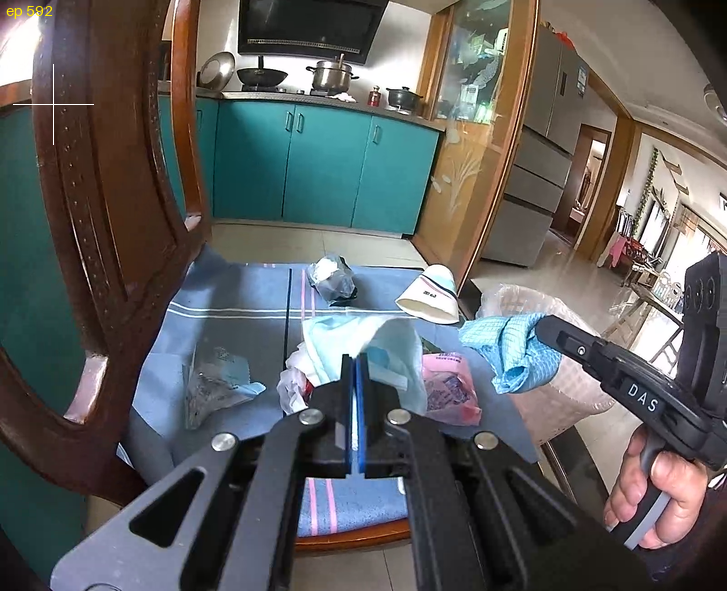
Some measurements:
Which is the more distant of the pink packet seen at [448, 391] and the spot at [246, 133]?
The spot at [246, 133] is more distant.
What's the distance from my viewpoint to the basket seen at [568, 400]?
Maybe 23.4 cm.
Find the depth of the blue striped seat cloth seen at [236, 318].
Looks like 33.9 cm.
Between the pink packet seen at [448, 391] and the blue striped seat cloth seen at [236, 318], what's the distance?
approx 26.5 cm
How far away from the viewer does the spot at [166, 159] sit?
Estimated at 72.5 cm.
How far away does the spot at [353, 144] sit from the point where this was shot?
Estimated at 137.9 cm.
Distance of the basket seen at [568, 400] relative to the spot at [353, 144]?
Looks like 150.0 cm.
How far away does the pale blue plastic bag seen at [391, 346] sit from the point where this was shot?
Its depth is about 13.6 cm.
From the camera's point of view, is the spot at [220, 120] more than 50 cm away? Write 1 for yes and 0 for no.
1
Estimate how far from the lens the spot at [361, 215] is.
164.4 cm, roughly.
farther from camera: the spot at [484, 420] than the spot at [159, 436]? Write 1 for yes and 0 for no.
1
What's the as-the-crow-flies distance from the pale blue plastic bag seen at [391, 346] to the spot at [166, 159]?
The distance is about 101.1 cm.
